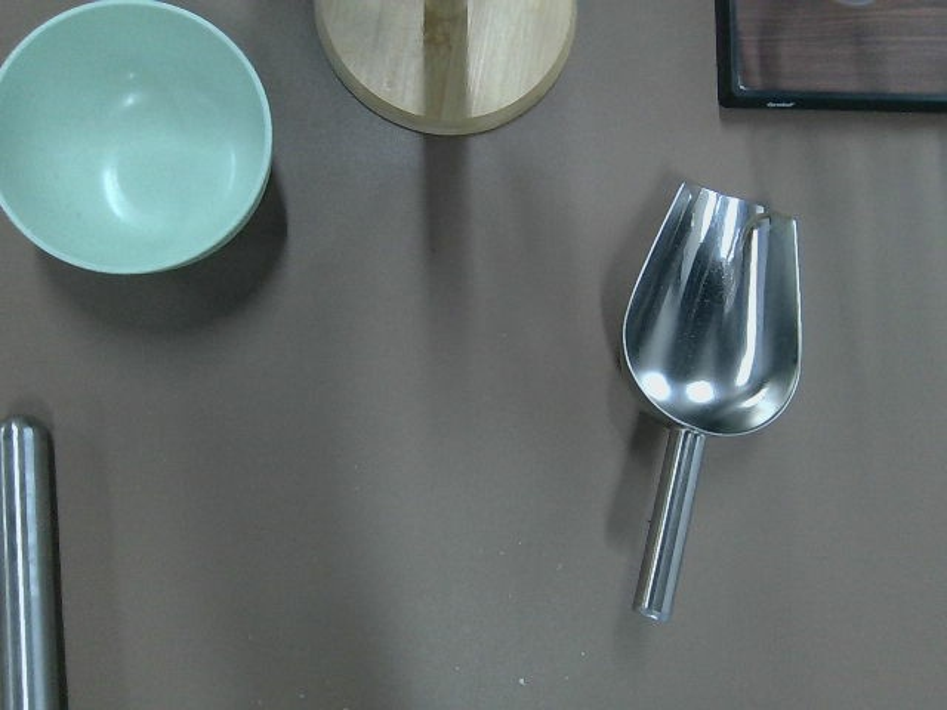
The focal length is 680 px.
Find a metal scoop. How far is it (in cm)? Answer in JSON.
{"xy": [712, 318], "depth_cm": 37.6}
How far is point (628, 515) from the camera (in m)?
0.386
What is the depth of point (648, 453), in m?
0.390
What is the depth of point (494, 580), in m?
0.379
